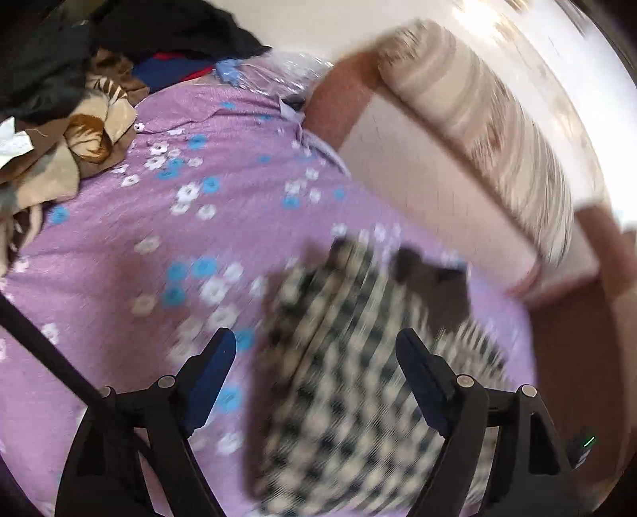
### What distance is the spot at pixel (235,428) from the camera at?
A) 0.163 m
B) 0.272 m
A

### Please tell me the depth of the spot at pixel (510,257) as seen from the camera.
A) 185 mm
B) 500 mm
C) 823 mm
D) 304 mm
B

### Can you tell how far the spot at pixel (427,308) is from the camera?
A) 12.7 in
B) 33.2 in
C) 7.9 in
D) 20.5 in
A

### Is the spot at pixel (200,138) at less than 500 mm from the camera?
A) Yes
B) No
A

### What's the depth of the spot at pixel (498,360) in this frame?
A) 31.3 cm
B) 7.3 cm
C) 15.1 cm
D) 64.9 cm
A

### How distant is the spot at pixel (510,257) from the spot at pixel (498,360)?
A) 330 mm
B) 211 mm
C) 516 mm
A

